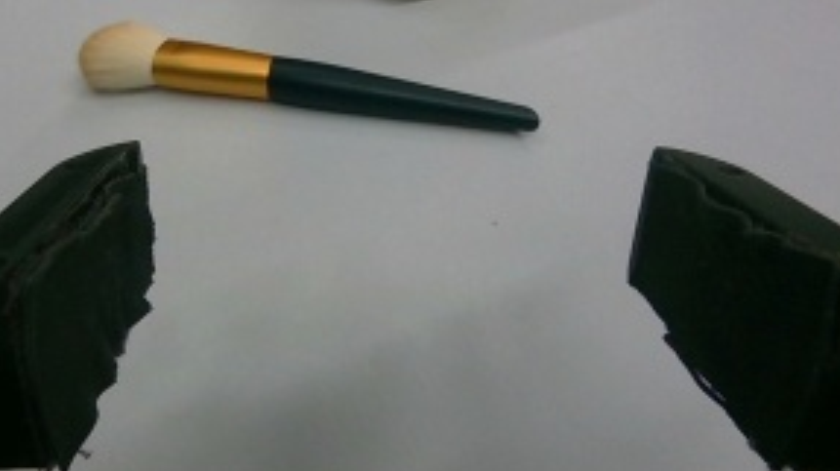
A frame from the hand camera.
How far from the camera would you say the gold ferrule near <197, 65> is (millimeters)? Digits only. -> 243
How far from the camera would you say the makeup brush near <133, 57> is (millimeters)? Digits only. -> 244
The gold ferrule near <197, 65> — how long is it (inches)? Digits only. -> 1.8
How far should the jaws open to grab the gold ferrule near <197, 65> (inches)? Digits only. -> 0.8
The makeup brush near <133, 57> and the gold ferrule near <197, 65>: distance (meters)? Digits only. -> 0.025
